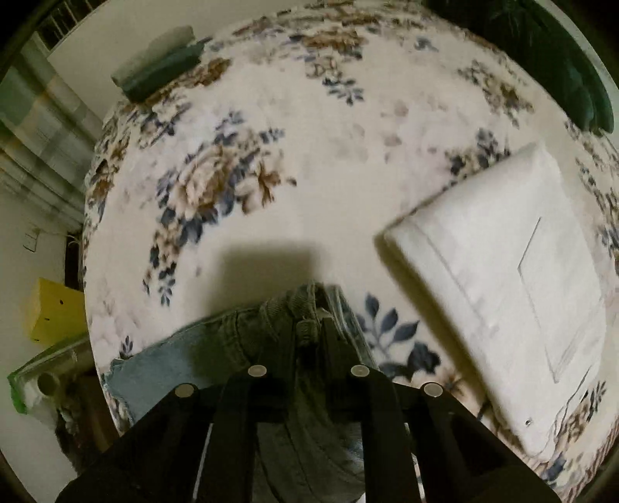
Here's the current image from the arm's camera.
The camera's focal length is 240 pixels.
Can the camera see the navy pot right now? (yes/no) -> no
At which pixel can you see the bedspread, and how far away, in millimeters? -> <309, 154>, 229 millimeters
